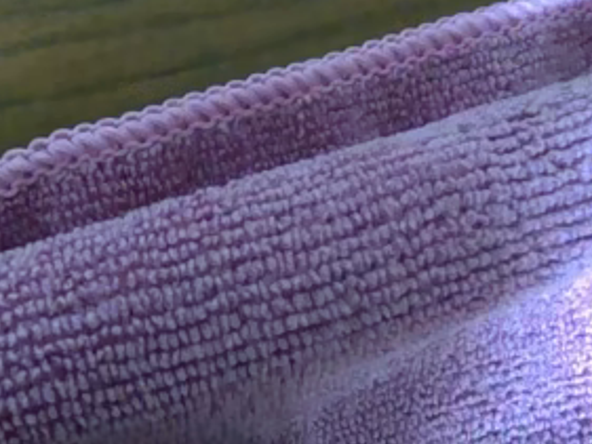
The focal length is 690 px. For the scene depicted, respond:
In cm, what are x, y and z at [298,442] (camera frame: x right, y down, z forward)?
(0.0, 2.8, 8.5)

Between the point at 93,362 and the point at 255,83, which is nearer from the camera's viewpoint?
the point at 93,362

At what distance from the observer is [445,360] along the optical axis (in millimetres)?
89

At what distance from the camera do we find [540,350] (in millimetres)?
92

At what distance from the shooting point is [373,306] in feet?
0.25

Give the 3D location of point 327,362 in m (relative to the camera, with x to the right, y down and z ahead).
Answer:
(0.004, 0.016, 0.078)

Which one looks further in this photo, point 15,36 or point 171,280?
point 15,36

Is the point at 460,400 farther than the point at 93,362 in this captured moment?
Yes

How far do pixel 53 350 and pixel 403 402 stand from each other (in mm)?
45

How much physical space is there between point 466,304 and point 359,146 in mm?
23

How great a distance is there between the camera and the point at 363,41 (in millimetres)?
102

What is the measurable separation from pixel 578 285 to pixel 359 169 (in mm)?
34

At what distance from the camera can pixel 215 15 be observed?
98mm

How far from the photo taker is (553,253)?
82 mm

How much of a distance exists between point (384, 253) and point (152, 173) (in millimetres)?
31

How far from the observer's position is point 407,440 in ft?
0.30

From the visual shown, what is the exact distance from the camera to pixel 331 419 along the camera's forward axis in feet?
0.28

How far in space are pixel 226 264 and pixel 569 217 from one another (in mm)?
40

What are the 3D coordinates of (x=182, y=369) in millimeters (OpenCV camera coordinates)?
(-12, 16, 72)

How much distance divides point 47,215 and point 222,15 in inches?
1.49

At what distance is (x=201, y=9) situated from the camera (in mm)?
98
